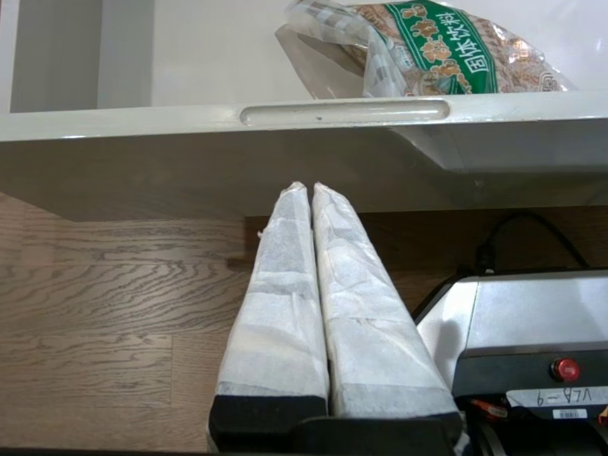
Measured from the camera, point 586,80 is 51.8 cm away.
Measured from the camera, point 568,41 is 52.4 cm away.
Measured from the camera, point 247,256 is 85.5 cm away.
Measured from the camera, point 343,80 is 50.7 cm away.
